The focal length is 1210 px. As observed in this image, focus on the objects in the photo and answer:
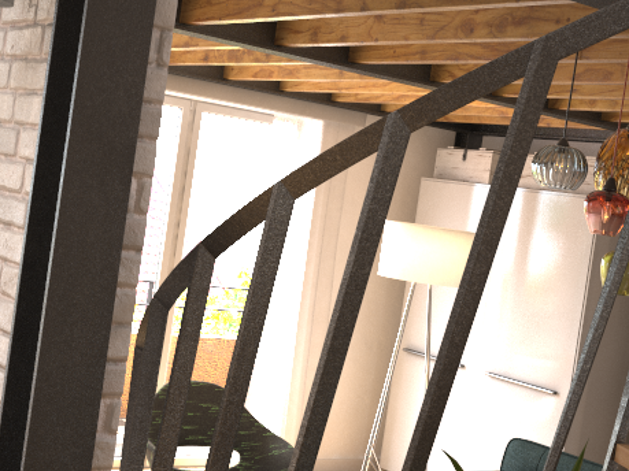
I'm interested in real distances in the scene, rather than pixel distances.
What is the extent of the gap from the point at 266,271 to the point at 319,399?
0.25 m

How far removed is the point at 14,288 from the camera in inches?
97.5

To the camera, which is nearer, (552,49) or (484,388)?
(552,49)

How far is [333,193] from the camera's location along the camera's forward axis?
7674 mm

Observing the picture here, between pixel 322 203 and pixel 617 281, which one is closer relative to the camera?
pixel 617 281

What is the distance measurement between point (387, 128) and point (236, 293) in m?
5.79

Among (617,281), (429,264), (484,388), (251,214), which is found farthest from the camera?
(484,388)

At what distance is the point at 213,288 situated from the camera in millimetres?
7529

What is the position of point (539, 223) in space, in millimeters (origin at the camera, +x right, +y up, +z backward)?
(1288, 67, -6959)

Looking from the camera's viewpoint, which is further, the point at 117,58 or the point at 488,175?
the point at 488,175

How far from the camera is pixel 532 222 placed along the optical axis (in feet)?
23.0

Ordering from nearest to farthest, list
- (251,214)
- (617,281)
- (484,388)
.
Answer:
(617,281), (251,214), (484,388)

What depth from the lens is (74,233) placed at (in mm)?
2131

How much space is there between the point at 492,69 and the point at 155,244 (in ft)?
18.3

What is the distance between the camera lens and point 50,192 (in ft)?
7.31

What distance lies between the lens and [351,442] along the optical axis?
8.01m

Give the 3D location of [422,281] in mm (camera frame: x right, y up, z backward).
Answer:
(527, -224, -5913)

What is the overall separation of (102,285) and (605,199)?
212 cm

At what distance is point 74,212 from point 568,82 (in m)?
3.15

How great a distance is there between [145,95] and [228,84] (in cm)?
470

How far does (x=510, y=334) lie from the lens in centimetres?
706

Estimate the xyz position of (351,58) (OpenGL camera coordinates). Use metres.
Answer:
(0.16, 0.77, -5.24)

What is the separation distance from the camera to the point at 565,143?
418cm
